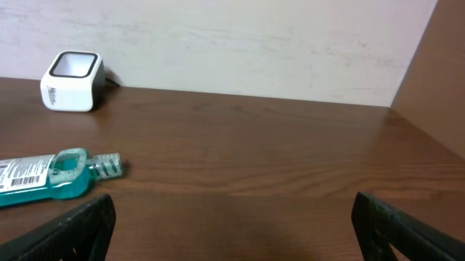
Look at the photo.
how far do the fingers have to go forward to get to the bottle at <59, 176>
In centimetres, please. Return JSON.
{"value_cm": 14.4}
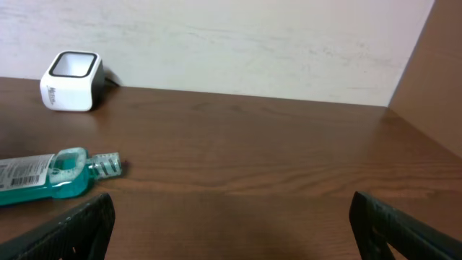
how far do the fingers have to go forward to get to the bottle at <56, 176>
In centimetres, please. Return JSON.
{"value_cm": 14.2}
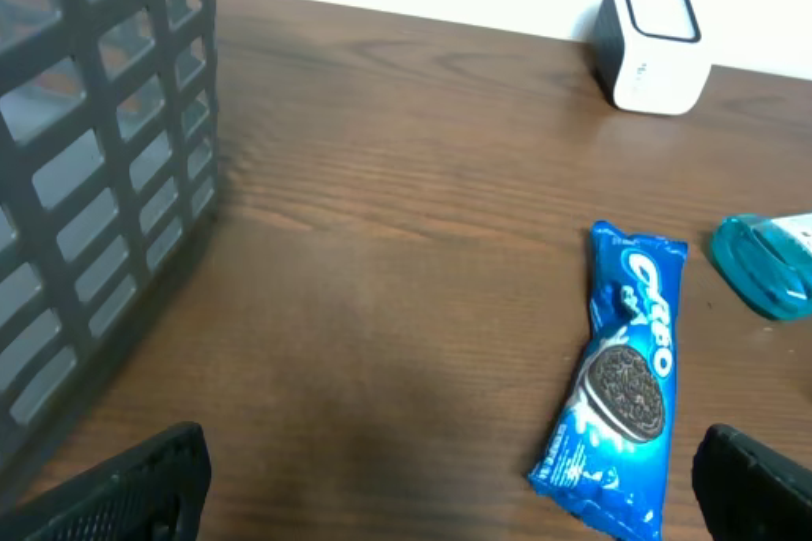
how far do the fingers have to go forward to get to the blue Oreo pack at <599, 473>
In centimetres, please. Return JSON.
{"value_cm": 8.5}
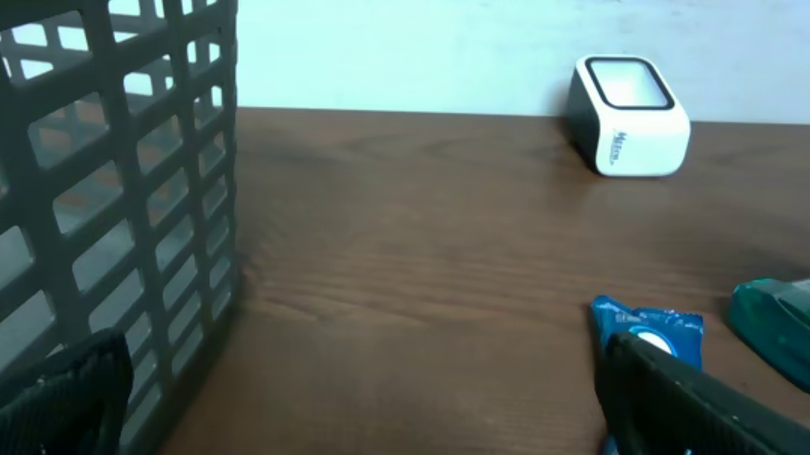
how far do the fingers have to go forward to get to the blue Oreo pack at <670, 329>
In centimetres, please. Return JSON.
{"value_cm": 14.9}
